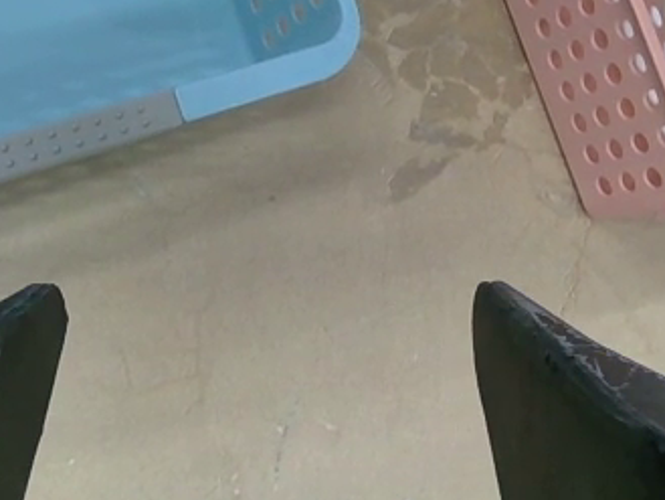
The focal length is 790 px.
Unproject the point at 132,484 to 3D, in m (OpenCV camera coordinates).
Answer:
(-0.073, 0.085, 0.295)

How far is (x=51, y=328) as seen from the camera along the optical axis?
14.2 centimetres

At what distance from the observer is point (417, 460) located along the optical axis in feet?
1.10

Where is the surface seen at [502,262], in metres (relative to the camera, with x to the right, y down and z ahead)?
(0.075, 0.005, 0.354)

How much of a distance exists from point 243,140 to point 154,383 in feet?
0.33

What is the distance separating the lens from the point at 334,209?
0.33 m

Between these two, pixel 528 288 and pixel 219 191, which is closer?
pixel 219 191

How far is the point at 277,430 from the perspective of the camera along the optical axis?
0.32 m

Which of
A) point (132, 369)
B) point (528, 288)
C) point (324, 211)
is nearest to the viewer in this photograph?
point (132, 369)

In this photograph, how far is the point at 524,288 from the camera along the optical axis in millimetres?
357

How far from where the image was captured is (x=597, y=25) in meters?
0.31

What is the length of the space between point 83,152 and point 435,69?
0.606 ft

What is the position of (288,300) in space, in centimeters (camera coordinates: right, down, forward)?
(-1.8, 2.0, 31.9)

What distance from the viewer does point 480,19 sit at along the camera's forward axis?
356 mm

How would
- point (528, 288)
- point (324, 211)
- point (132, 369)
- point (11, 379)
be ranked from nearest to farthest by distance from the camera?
1. point (11, 379)
2. point (132, 369)
3. point (324, 211)
4. point (528, 288)

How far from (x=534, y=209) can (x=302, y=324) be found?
12.2cm

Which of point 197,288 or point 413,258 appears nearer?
point 197,288

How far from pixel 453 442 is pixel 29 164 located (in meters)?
0.21

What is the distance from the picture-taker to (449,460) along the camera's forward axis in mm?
341

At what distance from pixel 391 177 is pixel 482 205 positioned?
0.04 meters

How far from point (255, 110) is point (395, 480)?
0.528 feet

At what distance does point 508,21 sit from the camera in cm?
36.1

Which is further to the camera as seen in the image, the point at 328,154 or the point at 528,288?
the point at 528,288
